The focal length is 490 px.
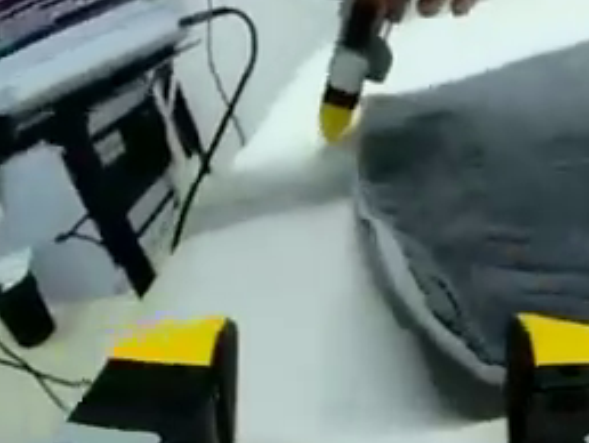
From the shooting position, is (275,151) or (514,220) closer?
(514,220)

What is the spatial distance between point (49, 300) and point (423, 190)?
2.164m

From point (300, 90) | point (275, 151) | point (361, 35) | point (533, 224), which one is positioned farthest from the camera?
point (300, 90)

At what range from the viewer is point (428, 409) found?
0.421 feet

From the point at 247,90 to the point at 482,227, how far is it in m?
2.677

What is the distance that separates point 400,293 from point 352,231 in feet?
0.218

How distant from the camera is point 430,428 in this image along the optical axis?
122mm

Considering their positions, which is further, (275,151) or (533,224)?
(275,151)

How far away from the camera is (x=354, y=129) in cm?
39.8

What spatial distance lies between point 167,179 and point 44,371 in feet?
4.293

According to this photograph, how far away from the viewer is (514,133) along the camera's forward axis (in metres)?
0.265

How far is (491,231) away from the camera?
18.9 cm

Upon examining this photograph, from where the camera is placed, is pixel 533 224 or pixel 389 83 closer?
pixel 533 224

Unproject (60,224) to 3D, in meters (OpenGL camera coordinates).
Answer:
(-0.987, -0.061, -1.892)

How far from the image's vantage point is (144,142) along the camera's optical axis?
246.8cm

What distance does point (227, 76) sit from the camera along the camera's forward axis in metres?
2.698

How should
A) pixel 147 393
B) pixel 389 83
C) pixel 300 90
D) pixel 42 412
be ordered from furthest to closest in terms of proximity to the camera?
1. pixel 42 412
2. pixel 300 90
3. pixel 389 83
4. pixel 147 393

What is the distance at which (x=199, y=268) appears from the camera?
263 millimetres

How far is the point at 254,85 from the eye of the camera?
8.972 feet

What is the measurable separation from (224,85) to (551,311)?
274.4 centimetres

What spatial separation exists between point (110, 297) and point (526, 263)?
6.830 ft

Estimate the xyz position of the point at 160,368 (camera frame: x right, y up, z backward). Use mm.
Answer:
(-28, -31, -95)

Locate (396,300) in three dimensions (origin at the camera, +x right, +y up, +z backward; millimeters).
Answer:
(37, -30, -180)
